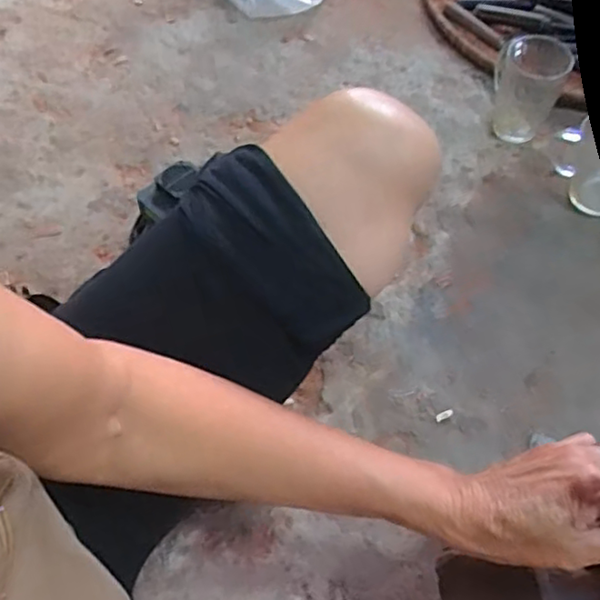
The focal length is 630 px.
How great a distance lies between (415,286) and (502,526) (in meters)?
0.39

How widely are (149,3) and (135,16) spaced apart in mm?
35

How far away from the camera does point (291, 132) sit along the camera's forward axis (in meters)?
0.40

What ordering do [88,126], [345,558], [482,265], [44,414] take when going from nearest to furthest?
[44,414]
[345,558]
[482,265]
[88,126]

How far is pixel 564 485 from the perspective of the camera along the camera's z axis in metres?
0.35

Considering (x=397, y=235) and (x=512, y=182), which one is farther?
(x=512, y=182)

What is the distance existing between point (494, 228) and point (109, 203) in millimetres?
467

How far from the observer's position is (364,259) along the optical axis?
387 mm

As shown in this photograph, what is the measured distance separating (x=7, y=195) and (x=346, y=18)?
0.54 m

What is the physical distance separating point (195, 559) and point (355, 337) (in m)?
0.28

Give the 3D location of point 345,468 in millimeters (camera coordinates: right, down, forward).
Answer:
(26, 96, 358)

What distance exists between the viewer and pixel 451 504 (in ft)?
1.20

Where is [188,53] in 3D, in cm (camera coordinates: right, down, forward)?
(-15.9, -35.2, 89.6)

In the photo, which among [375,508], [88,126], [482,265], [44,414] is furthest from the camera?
[88,126]

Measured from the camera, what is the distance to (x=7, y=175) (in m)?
0.80

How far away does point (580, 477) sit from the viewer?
0.35 meters

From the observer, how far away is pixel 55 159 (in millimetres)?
805

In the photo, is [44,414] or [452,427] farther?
[452,427]

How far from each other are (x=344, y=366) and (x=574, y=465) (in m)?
0.34

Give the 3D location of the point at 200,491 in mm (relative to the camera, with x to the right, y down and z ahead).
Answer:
(-58, 111, 364)

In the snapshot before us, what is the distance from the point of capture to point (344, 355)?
0.69 metres

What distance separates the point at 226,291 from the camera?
394mm

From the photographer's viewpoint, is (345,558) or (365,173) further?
(345,558)
